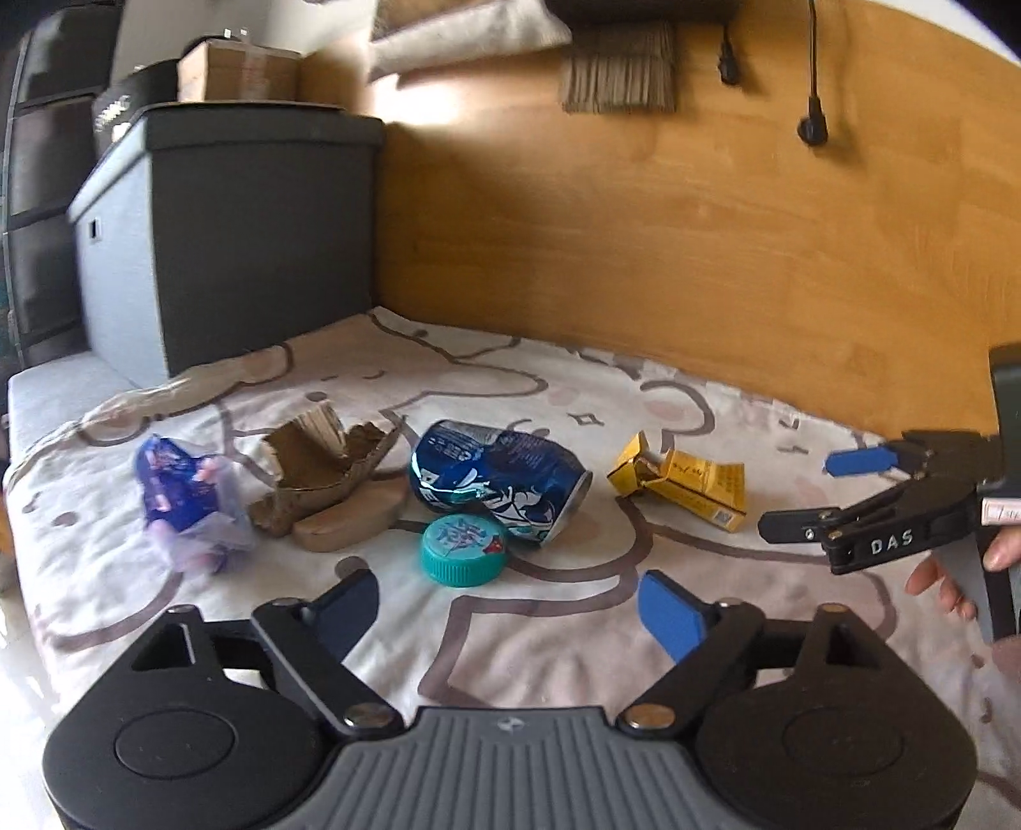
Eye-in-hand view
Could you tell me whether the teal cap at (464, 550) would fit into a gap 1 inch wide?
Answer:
no
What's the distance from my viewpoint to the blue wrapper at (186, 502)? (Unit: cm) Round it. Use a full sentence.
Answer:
In camera coordinates, the blue wrapper at (186, 502) has a depth of 24 centimetres.
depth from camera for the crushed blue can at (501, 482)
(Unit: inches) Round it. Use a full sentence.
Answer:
Looking through the camera, the crushed blue can at (501, 482) is about 10 inches away.
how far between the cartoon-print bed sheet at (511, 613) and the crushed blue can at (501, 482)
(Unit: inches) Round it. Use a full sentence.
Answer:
Going straight from the cartoon-print bed sheet at (511, 613) to the crushed blue can at (501, 482) covers 3 inches.
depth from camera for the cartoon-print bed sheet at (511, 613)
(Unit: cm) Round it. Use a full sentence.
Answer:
The estimated depth of the cartoon-print bed sheet at (511, 613) from the camera is 24 centimetres.
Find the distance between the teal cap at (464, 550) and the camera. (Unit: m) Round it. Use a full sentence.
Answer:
Seen from the camera, the teal cap at (464, 550) lies at a depth of 0.26 metres.
